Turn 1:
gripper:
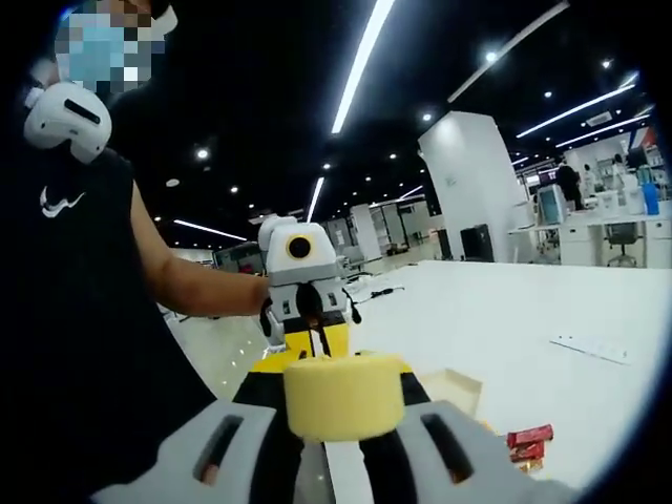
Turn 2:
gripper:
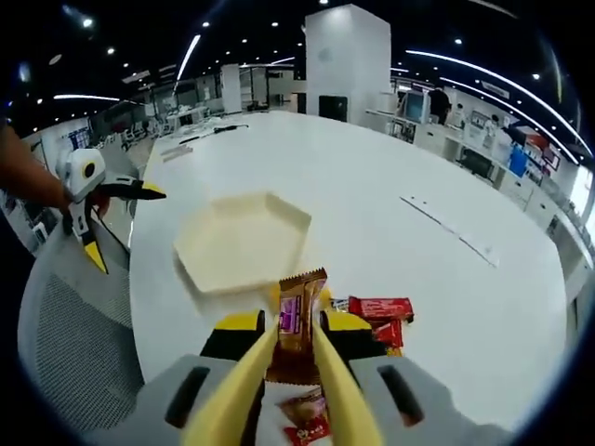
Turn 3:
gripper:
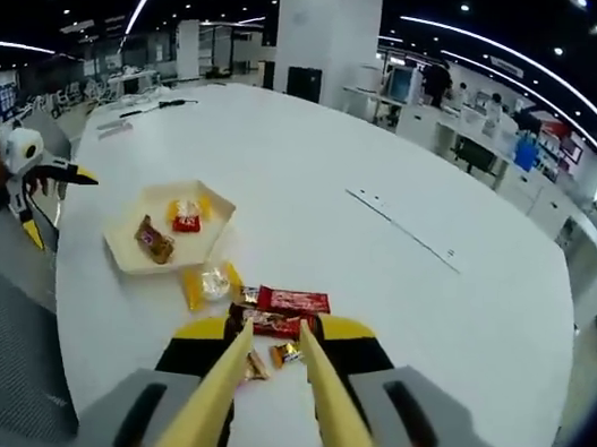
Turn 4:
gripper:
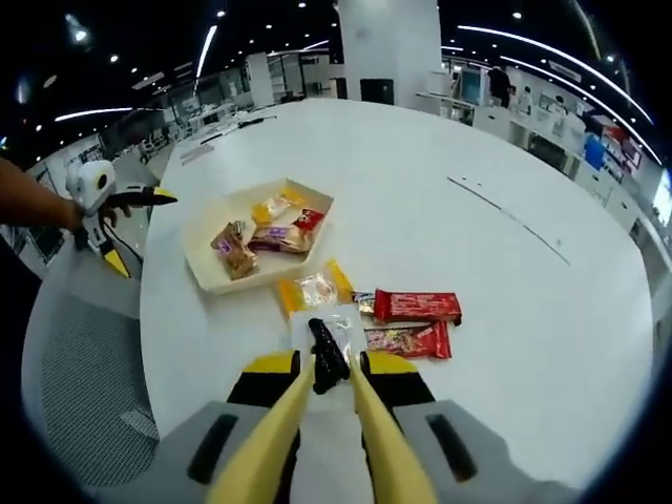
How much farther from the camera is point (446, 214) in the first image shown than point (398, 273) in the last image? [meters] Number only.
2.96

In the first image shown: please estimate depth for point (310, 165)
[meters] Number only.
3.80

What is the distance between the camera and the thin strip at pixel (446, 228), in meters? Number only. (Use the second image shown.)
0.33

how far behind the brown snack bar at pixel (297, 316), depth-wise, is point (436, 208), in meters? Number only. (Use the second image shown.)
0.27

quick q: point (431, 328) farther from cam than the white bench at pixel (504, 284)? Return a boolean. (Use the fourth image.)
False

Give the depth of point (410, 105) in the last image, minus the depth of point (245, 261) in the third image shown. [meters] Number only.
1.93

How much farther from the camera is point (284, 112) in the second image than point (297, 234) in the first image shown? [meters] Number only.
1.30

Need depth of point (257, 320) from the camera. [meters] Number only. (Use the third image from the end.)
0.09

